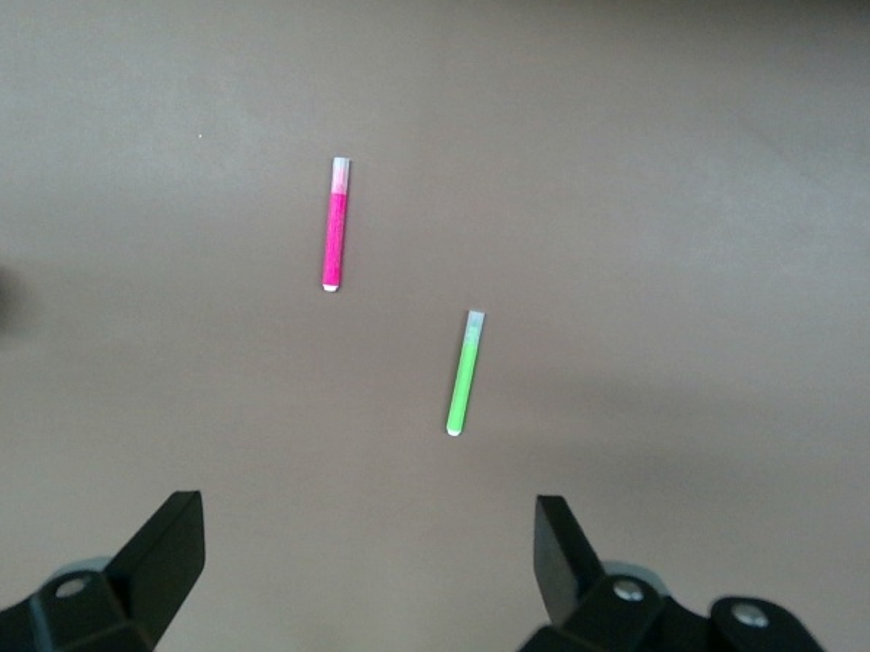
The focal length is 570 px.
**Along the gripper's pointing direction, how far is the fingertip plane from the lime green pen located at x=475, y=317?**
About 16.4 inches.

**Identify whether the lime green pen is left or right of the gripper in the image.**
Right.

